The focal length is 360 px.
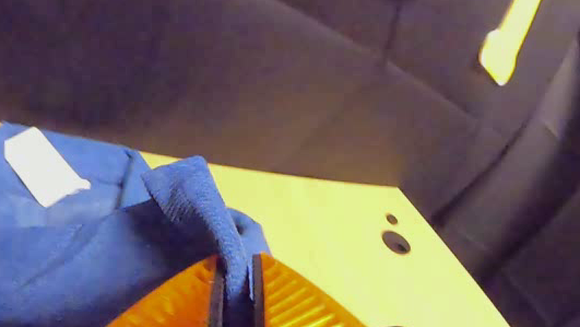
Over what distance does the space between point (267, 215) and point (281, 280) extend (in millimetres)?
284

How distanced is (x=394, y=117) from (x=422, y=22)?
15.4 cm

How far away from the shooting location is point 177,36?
0.876 ft

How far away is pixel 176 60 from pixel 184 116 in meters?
0.073

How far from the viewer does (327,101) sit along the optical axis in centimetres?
38.9

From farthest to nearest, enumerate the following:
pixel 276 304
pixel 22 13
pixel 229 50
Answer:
pixel 229 50 > pixel 22 13 > pixel 276 304

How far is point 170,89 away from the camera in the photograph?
308mm

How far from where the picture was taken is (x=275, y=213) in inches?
16.20

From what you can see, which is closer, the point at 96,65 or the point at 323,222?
the point at 96,65

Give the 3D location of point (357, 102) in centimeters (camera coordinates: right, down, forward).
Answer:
(8.2, -8.0, 40.5)

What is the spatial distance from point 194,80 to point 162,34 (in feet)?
0.205

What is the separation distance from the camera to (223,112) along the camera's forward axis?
35.2cm

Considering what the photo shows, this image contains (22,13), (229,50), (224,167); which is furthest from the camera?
(224,167)

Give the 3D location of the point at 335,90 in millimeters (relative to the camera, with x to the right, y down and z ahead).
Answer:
(52, -91, 379)

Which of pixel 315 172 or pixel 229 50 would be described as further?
pixel 315 172

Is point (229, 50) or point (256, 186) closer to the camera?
point (229, 50)

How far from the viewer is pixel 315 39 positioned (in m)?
0.315

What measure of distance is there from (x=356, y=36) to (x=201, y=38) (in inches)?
6.07

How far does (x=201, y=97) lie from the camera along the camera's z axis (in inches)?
12.89

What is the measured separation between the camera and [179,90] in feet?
1.024

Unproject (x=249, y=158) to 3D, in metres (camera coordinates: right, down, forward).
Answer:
(-0.048, -0.007, 0.419)

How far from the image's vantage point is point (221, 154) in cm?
39.8

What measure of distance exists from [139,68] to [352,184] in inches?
14.76
